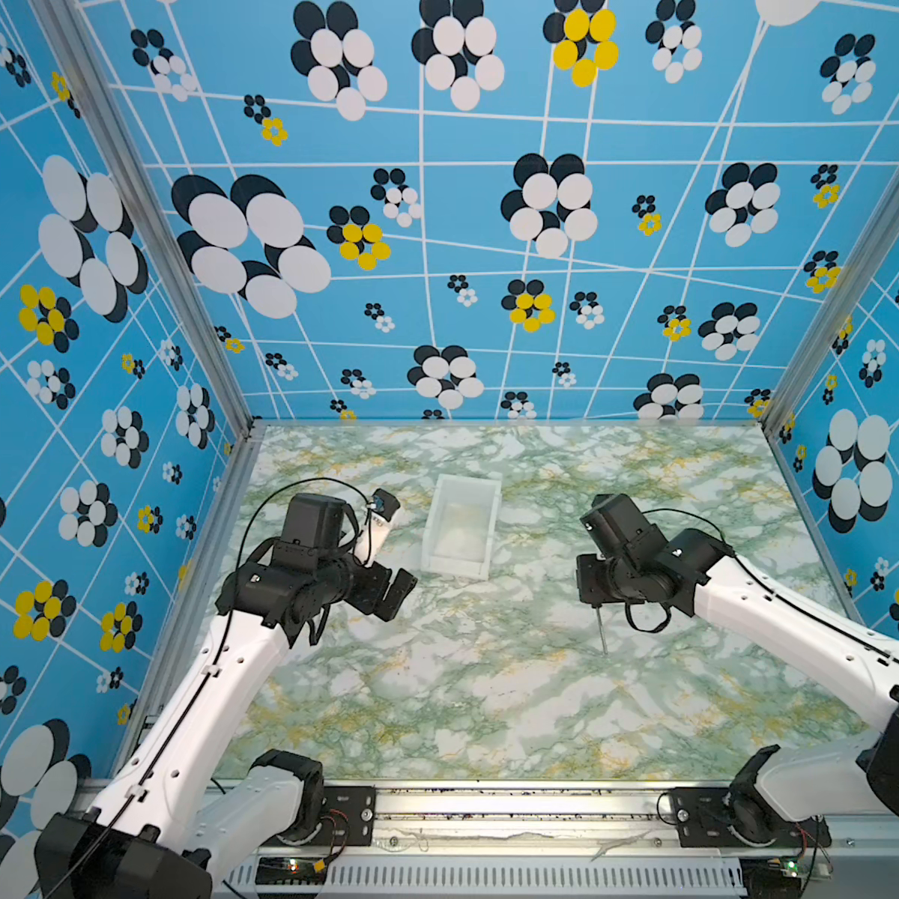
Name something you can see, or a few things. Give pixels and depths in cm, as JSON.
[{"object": "white plastic bin", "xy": [465, 507], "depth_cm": 107.8}]
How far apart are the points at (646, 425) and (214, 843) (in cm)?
107.5
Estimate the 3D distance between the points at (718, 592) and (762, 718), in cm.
44.4
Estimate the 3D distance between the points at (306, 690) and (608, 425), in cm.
80.1
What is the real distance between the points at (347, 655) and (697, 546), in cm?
58.8
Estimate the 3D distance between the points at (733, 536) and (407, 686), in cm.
65.5
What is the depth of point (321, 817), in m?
0.74
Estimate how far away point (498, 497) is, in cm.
101.0
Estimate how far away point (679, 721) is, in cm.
83.2
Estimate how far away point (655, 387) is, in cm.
119.7
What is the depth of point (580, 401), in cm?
123.1
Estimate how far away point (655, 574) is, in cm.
57.8
